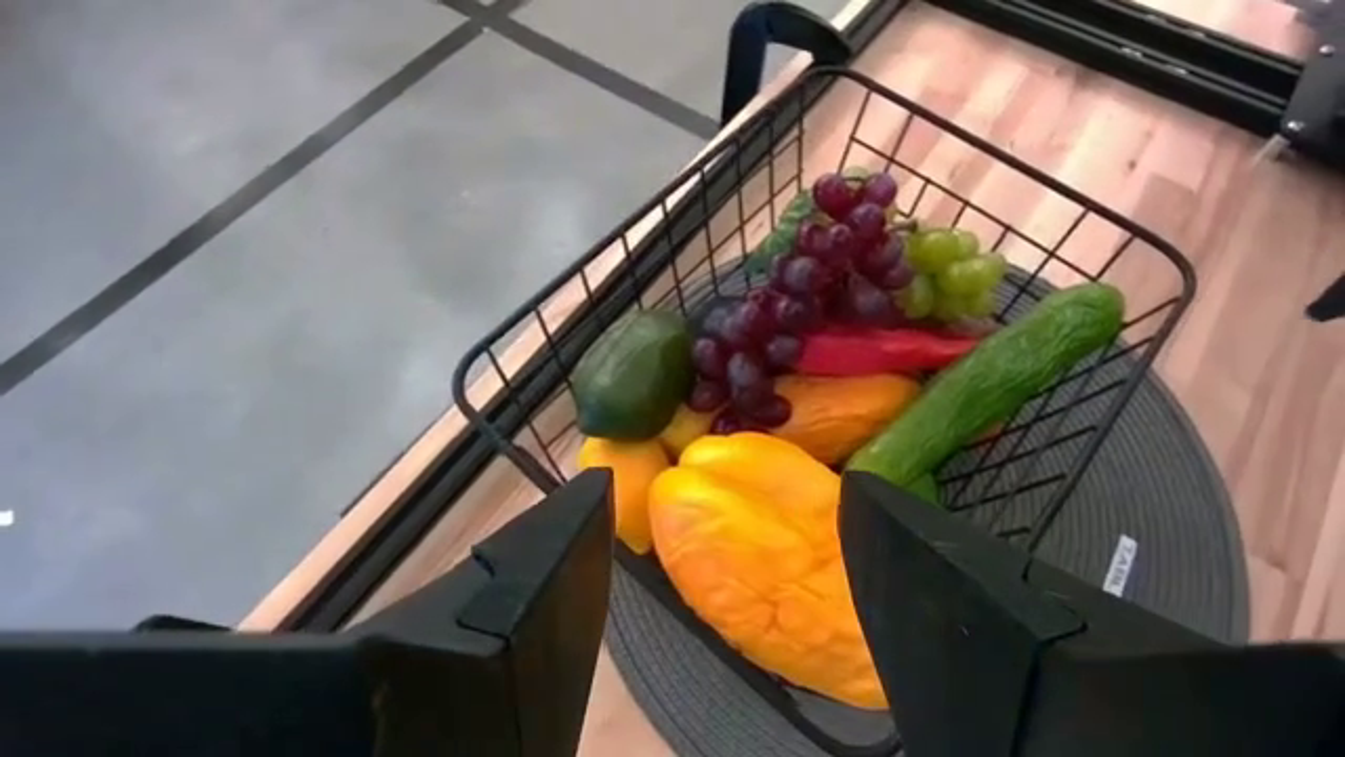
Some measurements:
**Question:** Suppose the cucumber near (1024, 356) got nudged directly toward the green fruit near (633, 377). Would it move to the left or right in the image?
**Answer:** Left.

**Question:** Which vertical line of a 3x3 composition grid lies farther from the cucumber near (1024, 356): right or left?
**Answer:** Left.

